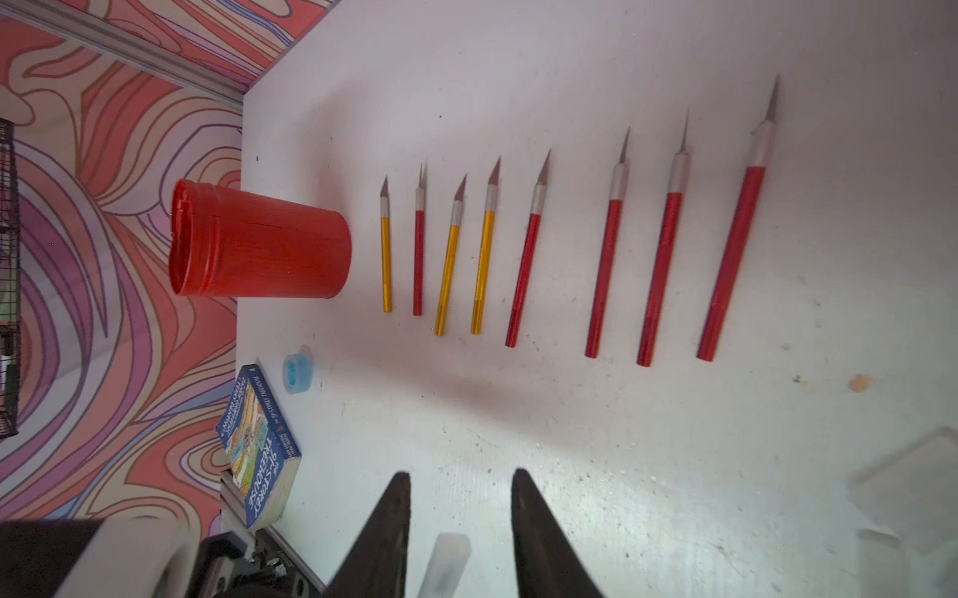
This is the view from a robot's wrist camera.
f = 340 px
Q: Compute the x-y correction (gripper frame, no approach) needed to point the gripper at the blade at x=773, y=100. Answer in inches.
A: right: 6.2 in; up: 3.8 in
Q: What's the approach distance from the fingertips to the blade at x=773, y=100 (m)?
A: 0.132 m
